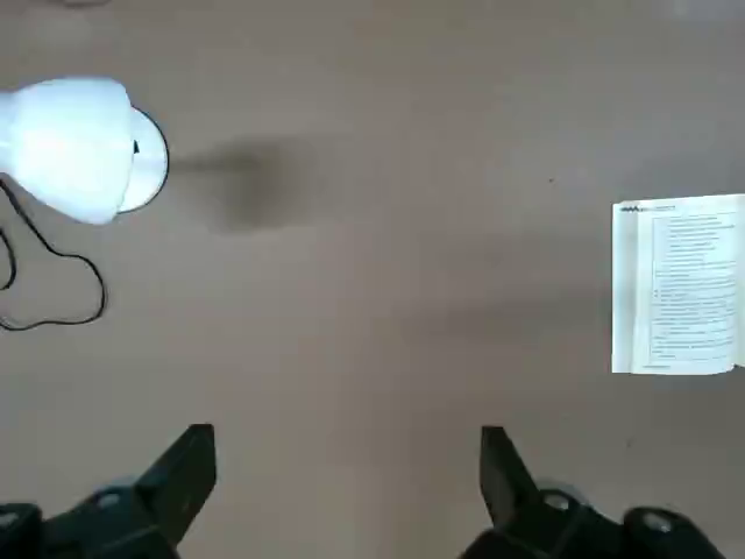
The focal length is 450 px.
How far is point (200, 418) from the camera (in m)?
0.640
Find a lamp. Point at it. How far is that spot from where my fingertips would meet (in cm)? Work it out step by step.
Where the fingertips would meet: at (350, 432), depth ≈ 15.6 cm
Lamp: at (86, 154), depth ≈ 31.2 cm
Ahead = object depth - fingertip depth = 31.2 - 15.6 = 15.6 cm
Right of the fingertips ≈ -19.2 cm
Down from the fingertips ≈ -14.2 cm
Total distance = √(ahead² + right² + down²) = √(15.6² + (-19.2)² + (-14.2)²) = 28.5 cm
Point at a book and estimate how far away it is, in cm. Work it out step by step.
Position in the image: (679, 253)
Edges: (678, 198), (678, 373)
Size in the image = 373 - 198 = 175 px
True size ≈ 23.5 cm
Distance = focal length · true size / size in the image = 450 · 23.5 / 175 = 60.4 cm
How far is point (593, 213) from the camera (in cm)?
61.3
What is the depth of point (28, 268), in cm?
60.8
